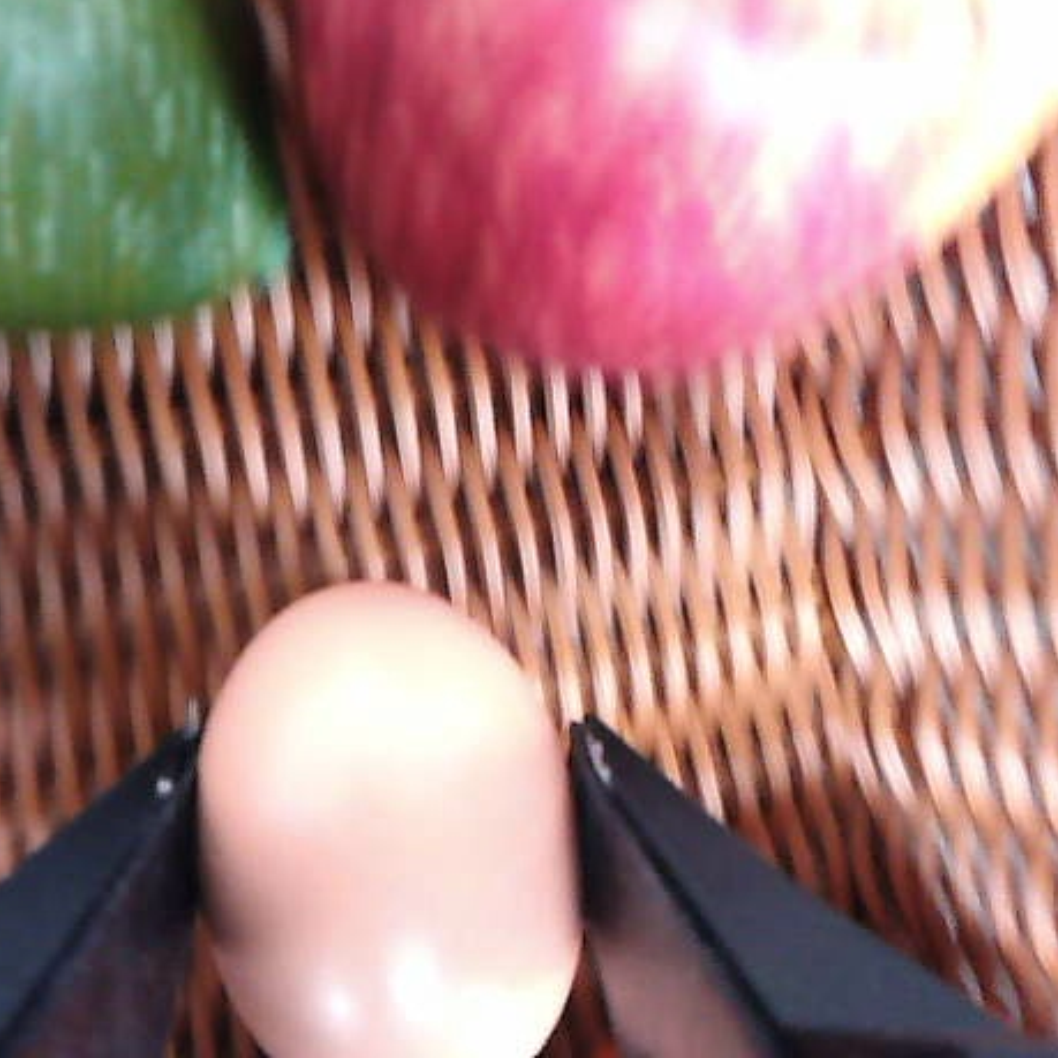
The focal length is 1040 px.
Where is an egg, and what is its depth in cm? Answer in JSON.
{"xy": [393, 874], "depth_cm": 9.4}
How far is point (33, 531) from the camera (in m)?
0.137
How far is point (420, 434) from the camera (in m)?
0.143
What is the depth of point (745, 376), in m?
0.148
